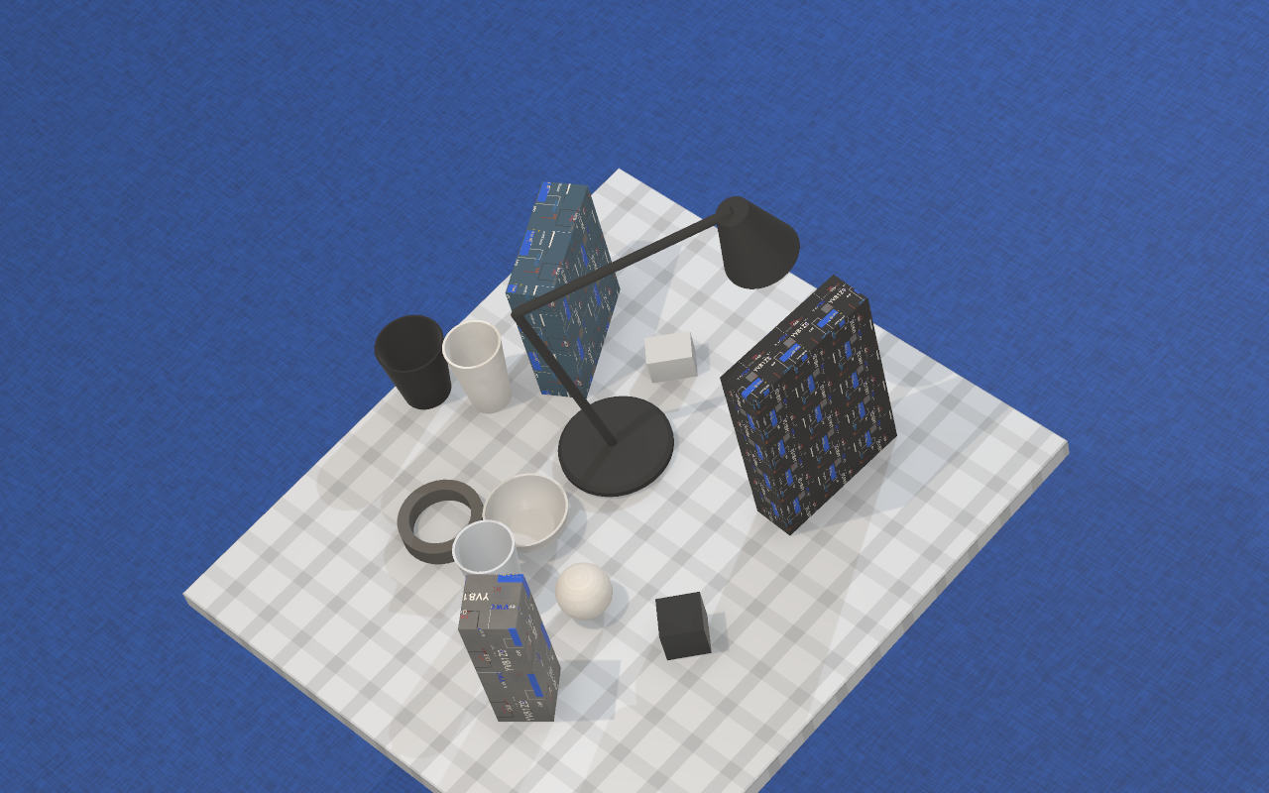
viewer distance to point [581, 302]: 3.99 m.
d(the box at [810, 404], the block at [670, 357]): 0.31 m.
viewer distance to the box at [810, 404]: 3.75 m.
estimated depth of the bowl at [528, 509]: 3.96 m.
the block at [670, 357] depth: 4.01 m.
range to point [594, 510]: 3.95 m.
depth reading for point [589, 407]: 3.91 m.
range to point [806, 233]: 4.94 m.
